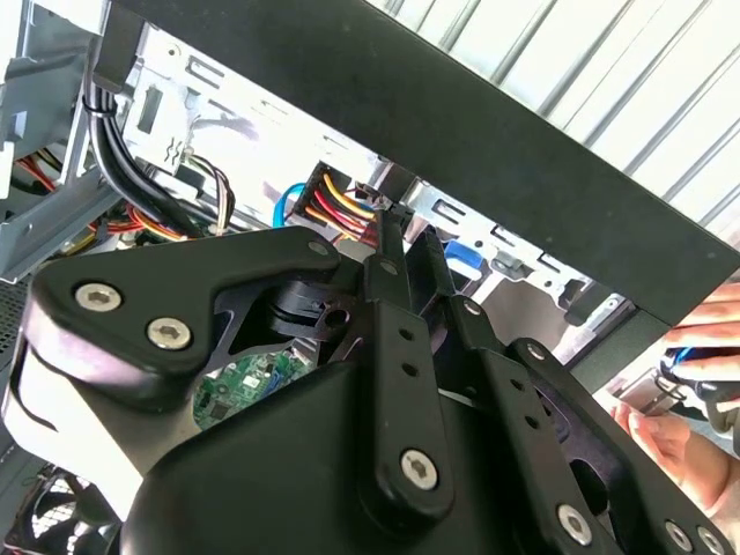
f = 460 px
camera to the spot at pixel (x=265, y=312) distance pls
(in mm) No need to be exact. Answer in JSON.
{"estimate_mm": 112}
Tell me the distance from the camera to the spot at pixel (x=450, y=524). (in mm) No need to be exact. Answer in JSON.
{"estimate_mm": 66}
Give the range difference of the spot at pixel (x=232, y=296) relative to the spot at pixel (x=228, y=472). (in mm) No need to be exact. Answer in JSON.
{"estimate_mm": 34}
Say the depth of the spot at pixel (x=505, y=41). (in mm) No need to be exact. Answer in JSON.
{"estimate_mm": 282}
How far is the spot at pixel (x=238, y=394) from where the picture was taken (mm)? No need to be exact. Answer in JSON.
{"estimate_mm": 429}
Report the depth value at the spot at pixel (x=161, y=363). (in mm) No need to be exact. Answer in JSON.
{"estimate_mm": 67}
